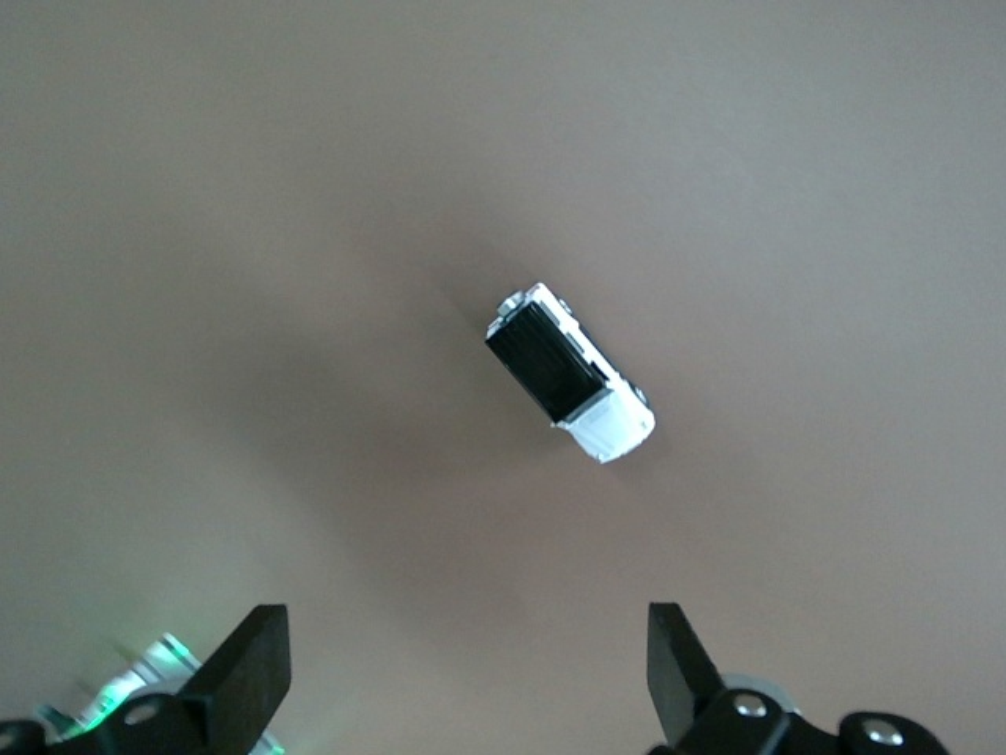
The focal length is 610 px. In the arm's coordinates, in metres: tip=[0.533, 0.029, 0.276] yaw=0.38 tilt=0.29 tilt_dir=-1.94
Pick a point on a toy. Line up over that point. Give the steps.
Toy: pixel (571, 373)
Where the gripper would land: (562, 377)
Error right in the picture ≈ 0.005 m
Error up in the picture ≈ 0.002 m
Picture right, in the arm's axes = (cos(yaw), sin(yaw)) = (cos(0.38), sin(0.38)) = (0.929, 0.371)
Picture up, in the arm's axes = (-sin(yaw), cos(yaw)) = (-0.371, 0.929)
Move = error right · picture right + error up · picture up = 0.005 · (0.929, 0.371) + 0.002 · (-0.371, 0.929) = (0.004, 0.004) m
New position = tip + move = (0.533, 0.029) + (0.004, 0.004) = (0.537, 0.033) m
Length of the move = √(0.004² + 0.004²) = 0.006 m
Lined up before moving (within 0.02 m)? 0.006 < 0.02, so yes
